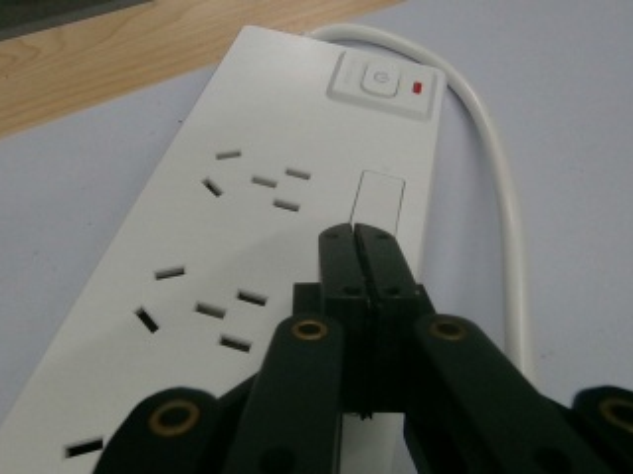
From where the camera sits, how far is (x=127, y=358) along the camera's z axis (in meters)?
0.102

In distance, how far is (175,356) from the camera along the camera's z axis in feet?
0.340

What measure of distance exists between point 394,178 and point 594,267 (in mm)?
85

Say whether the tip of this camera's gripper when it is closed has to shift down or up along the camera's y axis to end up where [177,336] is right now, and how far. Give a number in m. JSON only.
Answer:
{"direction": "down", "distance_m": 0.017}

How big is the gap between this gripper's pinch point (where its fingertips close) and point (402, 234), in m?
0.024

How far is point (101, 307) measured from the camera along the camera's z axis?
108 millimetres

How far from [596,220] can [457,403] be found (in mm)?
147

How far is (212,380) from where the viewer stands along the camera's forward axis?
0.101m

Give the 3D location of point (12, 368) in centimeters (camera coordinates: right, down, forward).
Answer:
(-8.9, 3.9, 12.3)

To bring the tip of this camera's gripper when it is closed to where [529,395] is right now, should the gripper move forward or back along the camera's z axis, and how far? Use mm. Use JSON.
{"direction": "back", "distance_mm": 56}

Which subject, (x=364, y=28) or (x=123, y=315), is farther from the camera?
(x=364, y=28)

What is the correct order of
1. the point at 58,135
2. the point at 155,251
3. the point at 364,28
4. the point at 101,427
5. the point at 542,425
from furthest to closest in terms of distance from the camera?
the point at 364,28
the point at 58,135
the point at 155,251
the point at 101,427
the point at 542,425

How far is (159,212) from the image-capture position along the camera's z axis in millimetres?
124

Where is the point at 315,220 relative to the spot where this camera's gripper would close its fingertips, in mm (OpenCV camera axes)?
(-8, -13, 14)

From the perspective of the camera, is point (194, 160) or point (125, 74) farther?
point (125, 74)

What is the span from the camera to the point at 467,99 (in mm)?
191

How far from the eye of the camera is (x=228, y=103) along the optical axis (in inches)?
5.91

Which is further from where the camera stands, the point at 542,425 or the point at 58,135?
the point at 58,135

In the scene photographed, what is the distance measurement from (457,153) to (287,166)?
0.083m

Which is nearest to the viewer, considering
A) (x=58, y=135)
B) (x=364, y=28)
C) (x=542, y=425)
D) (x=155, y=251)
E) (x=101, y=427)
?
(x=542, y=425)

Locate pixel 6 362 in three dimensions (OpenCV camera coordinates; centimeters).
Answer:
(-9.1, 3.7, 12.4)

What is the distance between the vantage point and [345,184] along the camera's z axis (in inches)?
5.33

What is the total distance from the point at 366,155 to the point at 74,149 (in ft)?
0.378

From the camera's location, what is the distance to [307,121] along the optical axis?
14.9 cm

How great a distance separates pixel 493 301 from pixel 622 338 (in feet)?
0.143

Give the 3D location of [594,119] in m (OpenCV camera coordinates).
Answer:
(0.129, -0.055, 0.201)

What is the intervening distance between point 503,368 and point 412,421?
22mm
